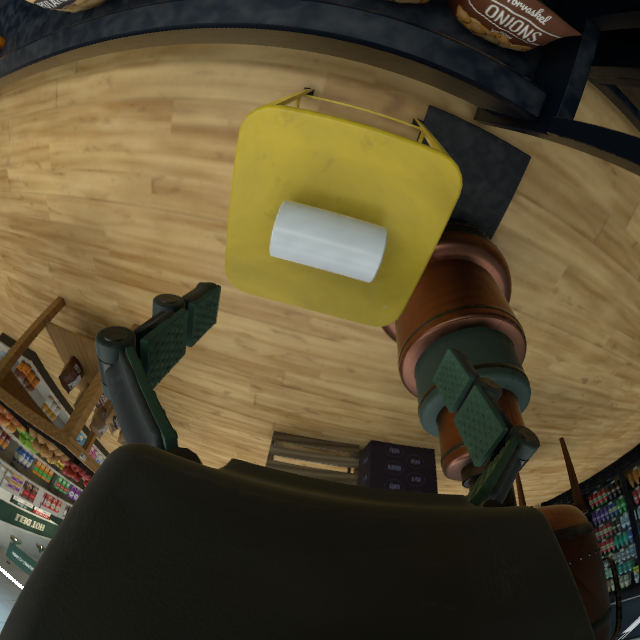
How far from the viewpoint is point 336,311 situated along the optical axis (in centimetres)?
44.1

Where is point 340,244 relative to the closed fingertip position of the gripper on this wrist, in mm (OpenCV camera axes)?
(13, -88, 132)

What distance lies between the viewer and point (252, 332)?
141.7 centimetres

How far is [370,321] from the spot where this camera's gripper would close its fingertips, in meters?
0.284

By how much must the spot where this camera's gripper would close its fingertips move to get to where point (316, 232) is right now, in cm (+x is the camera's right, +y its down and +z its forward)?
(-1.2, -10.0, 12.9)

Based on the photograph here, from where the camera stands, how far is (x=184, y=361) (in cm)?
165.7

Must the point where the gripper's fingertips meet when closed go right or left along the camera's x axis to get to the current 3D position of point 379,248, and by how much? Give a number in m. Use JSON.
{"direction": "right", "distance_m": 0.055}

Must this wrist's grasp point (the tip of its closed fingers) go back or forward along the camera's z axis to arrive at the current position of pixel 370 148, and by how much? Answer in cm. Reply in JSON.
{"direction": "forward", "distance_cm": 11.7}

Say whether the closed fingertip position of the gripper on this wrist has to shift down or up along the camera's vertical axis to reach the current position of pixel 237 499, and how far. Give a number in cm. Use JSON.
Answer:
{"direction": "down", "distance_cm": 1.7}

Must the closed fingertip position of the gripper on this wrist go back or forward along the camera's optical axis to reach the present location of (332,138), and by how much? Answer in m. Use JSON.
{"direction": "forward", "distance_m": 0.114}

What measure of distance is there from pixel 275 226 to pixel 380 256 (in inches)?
4.52

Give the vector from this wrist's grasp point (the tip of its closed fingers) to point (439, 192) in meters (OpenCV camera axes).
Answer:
(0.132, -0.159, 0.137)

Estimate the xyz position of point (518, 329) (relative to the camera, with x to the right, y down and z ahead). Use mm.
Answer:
(504, 24, 637)

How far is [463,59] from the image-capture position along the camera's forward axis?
0.344 meters

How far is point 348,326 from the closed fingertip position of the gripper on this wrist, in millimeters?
1153

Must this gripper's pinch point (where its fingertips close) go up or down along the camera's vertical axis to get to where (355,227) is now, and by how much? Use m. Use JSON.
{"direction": "up", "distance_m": 0.108}

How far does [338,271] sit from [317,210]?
0.072 metres

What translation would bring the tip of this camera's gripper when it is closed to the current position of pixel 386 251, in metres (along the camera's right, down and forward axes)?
(0.077, -0.097, 0.197)

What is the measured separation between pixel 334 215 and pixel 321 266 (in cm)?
5.8

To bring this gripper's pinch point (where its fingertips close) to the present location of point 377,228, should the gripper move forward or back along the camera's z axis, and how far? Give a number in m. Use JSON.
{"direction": "forward", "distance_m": 0.142}
